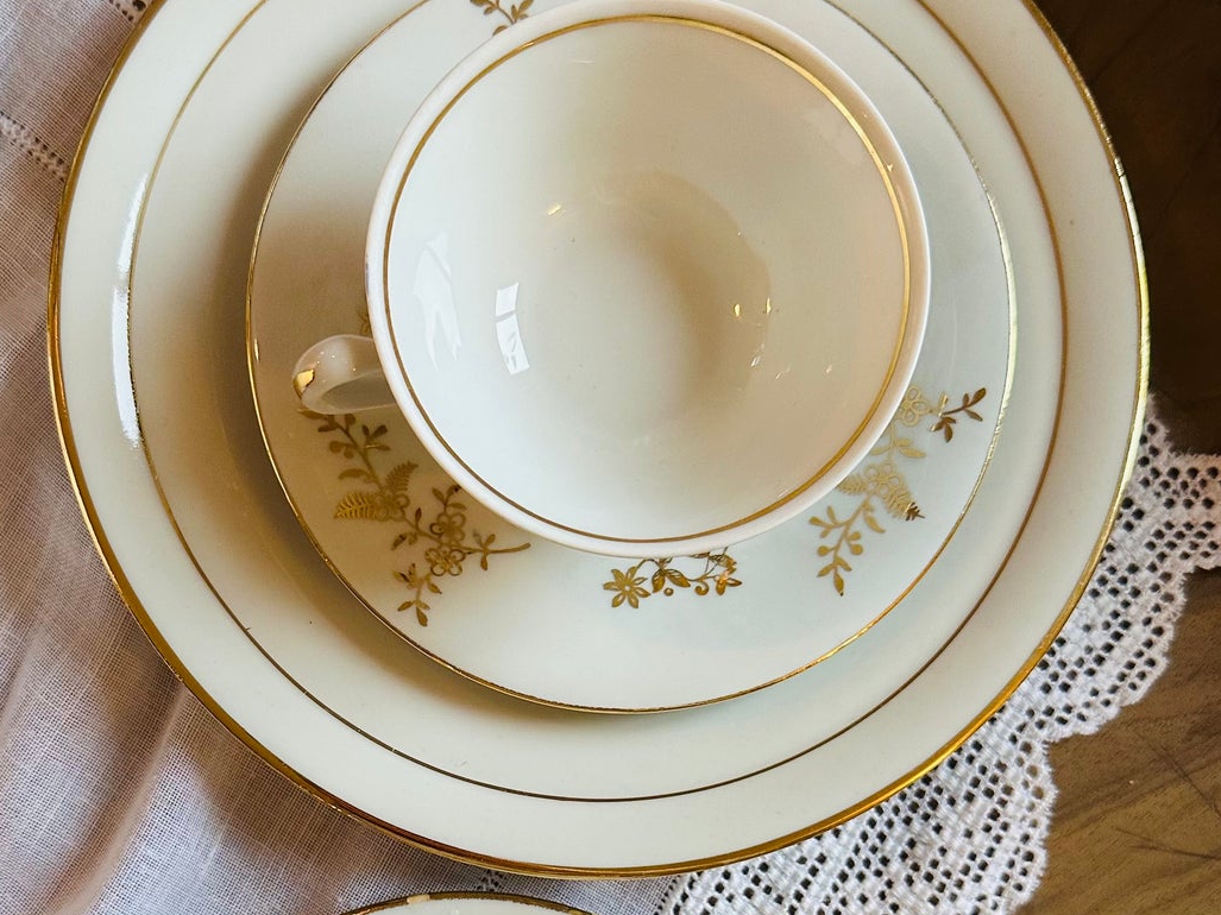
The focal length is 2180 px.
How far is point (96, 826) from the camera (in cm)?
49.6
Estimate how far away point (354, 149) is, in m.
0.442
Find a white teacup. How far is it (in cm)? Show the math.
Location: (639, 277)
Edge pixels: (295, 386), (913, 190)
Size in the image = √((913 − 295)² + (386 − 190)²) = 648 px
True size ≈ 13.3 cm
Depth = focal length × true size / size in the image = 2180 × 13.3 / 648 = 44.7 cm
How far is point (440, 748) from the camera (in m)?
0.446
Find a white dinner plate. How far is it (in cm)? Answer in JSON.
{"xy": [208, 440], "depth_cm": 44.9}
